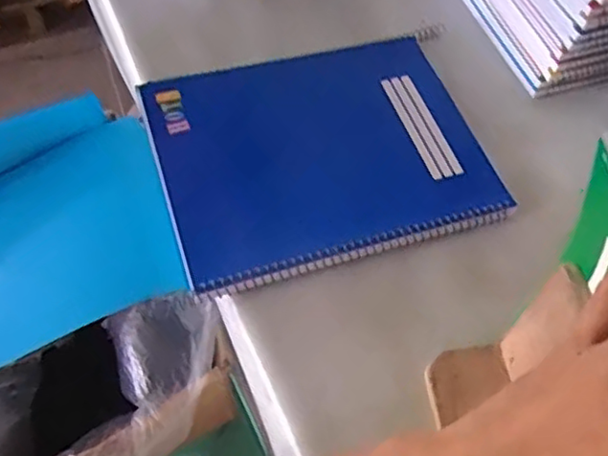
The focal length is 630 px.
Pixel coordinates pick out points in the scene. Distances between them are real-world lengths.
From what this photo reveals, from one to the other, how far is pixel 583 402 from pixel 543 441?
1.9 centimetres

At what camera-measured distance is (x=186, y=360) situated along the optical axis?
48.6 centimetres

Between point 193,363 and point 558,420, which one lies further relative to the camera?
point 193,363

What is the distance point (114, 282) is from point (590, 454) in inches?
15.43

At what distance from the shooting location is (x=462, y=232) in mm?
465

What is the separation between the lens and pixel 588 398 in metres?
0.20

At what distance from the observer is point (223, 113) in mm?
513

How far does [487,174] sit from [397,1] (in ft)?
0.92

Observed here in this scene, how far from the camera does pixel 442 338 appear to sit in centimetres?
41.4

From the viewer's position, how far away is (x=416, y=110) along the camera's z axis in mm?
521

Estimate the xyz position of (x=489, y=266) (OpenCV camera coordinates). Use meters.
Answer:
(0.134, 0.028, 0.451)

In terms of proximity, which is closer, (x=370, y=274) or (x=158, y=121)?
(x=370, y=274)

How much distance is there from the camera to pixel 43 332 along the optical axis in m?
0.49

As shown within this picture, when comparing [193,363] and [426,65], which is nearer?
[193,363]

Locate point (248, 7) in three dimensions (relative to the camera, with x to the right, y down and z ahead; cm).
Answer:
(-5.5, -21.8, 62.5)

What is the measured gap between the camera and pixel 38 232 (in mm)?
538

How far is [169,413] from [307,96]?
0.898 ft

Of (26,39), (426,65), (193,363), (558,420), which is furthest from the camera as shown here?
(26,39)

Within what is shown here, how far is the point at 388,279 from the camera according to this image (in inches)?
17.22

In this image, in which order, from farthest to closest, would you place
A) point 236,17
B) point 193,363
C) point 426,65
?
point 236,17
point 426,65
point 193,363

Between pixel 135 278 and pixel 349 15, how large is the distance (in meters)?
0.36

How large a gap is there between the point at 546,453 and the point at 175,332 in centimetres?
33.1

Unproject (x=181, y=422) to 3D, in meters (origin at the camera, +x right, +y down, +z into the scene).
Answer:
(-0.094, 0.149, 0.487)
